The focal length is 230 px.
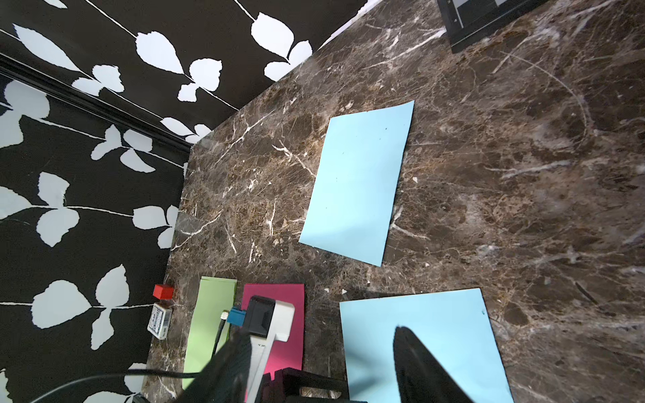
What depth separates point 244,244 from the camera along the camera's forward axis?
1.535ft

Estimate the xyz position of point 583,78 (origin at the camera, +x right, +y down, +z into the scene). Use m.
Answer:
(0.243, -0.110, 0.208)

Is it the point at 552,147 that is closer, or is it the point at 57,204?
the point at 552,147

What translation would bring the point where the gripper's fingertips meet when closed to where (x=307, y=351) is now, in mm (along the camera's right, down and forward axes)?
(-16, 137, 220)

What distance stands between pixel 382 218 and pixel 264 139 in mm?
343

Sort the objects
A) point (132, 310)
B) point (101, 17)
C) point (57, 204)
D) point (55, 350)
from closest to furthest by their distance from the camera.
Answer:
point (101, 17) → point (55, 350) → point (57, 204) → point (132, 310)

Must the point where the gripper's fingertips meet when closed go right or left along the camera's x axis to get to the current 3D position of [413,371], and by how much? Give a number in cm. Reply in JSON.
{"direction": "right", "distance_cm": 3.0}

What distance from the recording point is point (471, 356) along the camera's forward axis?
0.683ft

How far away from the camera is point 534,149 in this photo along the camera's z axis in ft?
0.711

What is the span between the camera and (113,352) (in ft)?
1.956

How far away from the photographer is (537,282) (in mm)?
194

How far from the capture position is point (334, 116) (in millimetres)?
396

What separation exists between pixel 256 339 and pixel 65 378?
68.4 cm

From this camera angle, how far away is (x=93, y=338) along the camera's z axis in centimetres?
57.3

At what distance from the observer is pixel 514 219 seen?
0.700ft

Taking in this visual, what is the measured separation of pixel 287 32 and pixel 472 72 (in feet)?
1.211

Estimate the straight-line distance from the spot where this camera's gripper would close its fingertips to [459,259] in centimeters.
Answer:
19.9

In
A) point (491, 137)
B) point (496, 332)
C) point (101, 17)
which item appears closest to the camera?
point (496, 332)

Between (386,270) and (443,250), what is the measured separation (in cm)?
6.7

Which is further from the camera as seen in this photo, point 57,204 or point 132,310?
point 132,310

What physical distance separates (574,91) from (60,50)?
908mm

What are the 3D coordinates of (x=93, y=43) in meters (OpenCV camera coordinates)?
(-0.495, -0.336, 0.497)

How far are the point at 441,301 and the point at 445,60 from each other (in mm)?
277

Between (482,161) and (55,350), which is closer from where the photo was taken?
(482,161)

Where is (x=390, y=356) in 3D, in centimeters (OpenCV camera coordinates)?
(7.9, 15.4, 25.0)

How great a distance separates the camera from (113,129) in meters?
0.681

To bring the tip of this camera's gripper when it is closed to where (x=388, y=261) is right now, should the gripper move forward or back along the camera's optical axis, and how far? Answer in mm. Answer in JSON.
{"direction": "forward", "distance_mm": 181}
